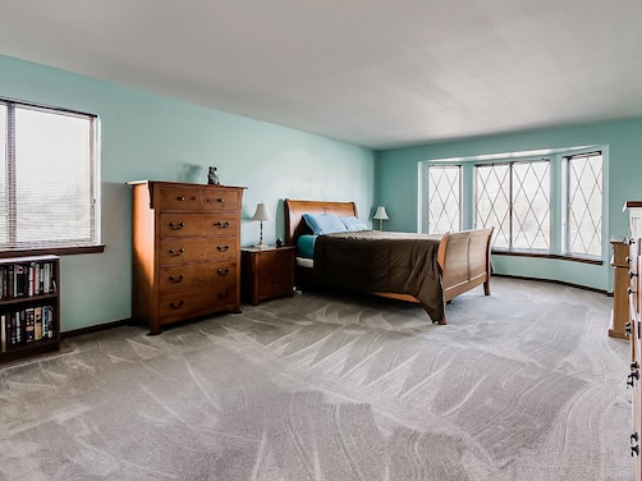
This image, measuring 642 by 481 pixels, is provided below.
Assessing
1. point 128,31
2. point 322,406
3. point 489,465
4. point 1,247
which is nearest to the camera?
point 489,465

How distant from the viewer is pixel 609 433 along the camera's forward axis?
6.23 feet

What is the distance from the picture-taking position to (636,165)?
4818 millimetres

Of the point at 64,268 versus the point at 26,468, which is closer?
the point at 26,468

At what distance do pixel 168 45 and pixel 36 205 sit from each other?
183 centimetres

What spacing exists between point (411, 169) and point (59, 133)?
17.6ft

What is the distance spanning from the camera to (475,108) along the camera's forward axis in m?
4.39

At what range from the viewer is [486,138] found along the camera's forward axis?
6060mm

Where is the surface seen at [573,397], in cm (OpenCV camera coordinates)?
(153, 95, 228)

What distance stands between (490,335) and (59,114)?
437cm

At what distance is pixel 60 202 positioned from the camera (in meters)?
3.54

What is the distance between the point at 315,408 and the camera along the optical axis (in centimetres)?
220

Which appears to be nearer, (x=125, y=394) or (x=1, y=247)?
(x=125, y=394)

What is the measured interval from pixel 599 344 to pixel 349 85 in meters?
3.19

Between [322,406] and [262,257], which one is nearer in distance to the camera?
[322,406]

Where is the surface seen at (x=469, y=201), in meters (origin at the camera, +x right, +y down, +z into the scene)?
(2.73, -0.71, 6.95)

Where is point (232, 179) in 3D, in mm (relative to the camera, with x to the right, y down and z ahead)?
(-1108, -763, 4857)

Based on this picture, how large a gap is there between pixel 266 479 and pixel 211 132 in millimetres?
3926

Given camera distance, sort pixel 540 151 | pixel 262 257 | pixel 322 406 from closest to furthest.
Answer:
1. pixel 322 406
2. pixel 262 257
3. pixel 540 151

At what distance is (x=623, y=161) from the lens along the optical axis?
4.91 m

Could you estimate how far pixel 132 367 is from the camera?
9.29ft

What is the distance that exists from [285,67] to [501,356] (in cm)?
293

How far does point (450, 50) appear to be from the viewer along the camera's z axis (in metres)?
2.86
